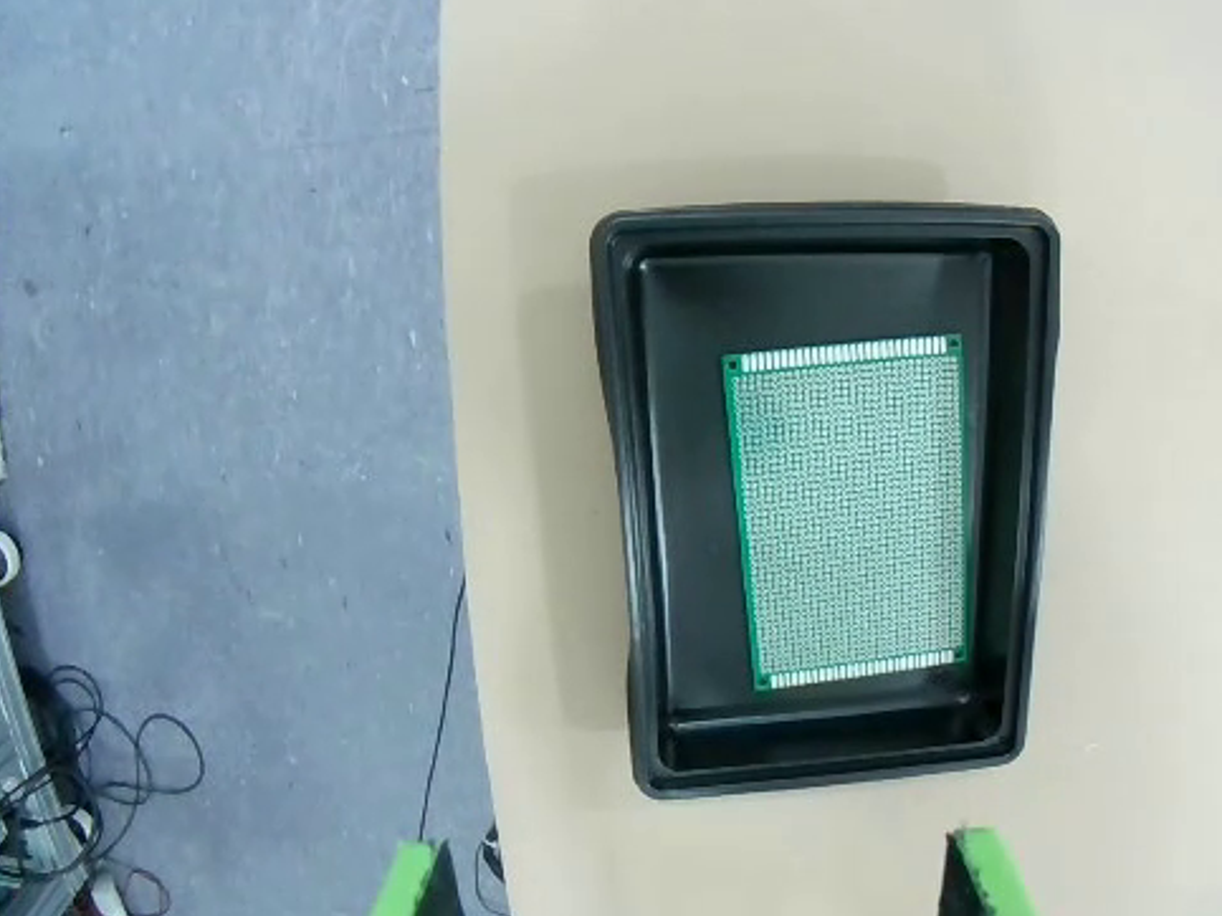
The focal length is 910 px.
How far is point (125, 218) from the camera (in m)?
0.992
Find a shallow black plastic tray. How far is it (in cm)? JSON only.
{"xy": [697, 284], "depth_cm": 27.3}
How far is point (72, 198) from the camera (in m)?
0.970
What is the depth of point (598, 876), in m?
0.352
